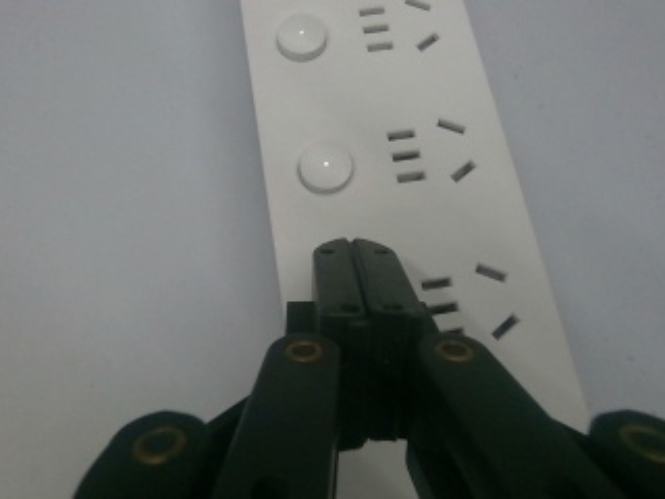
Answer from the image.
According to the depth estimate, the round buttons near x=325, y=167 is 11.8 cm from the camera.
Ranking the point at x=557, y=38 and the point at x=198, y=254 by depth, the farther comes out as the point at x=557, y=38.
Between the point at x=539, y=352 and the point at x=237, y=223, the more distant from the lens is the point at x=237, y=223.
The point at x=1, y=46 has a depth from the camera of 15.9 cm.
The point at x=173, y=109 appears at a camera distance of 15.6 cm.
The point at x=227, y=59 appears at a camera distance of 16.3 cm.
